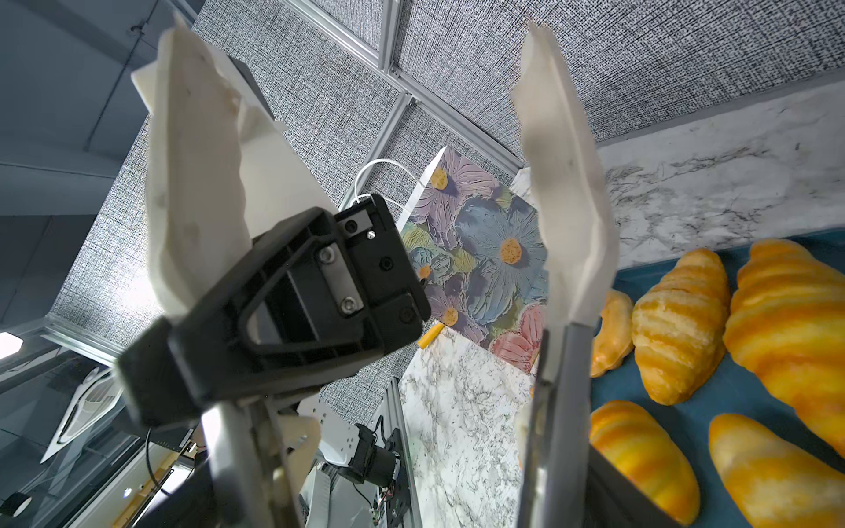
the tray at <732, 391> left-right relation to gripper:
Right.
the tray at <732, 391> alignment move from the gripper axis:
Right: 0.256 m and down: 0.108 m.
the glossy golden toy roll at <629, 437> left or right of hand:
Right.
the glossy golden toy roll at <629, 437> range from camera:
0.241 m.
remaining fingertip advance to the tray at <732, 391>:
0.098 m.
